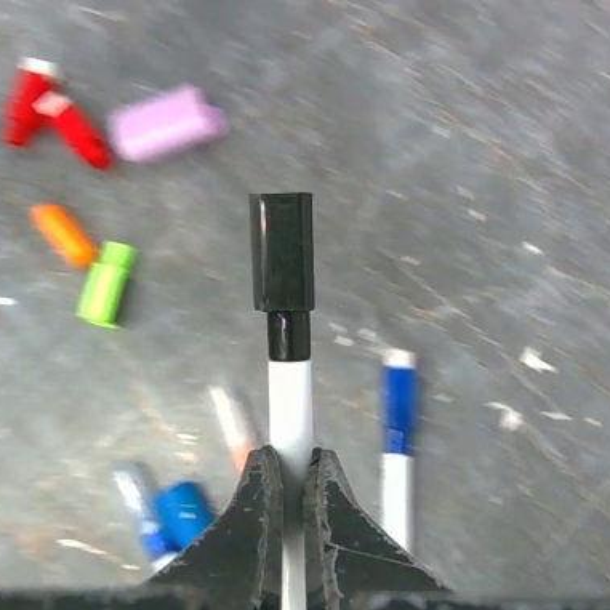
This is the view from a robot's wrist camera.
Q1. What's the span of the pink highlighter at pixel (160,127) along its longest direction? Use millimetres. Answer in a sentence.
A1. End to end, the pink highlighter at pixel (160,127) spans about 45 millimetres.

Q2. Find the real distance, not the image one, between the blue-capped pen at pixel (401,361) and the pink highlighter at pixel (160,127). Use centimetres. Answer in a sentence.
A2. The distance of the blue-capped pen at pixel (401,361) from the pink highlighter at pixel (160,127) is about 14 centimetres.

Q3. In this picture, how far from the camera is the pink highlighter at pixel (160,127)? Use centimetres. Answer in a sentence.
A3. The range from the camera to the pink highlighter at pixel (160,127) is 29 centimetres.

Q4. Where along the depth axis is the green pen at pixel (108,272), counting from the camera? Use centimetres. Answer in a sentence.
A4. From the viewpoint of this photo, the green pen at pixel (108,272) is 29 centimetres away.

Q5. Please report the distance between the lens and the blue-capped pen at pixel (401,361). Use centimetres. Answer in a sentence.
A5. The distance from the camera to the blue-capped pen at pixel (401,361) is 27 centimetres.

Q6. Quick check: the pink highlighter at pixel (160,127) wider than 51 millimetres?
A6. No

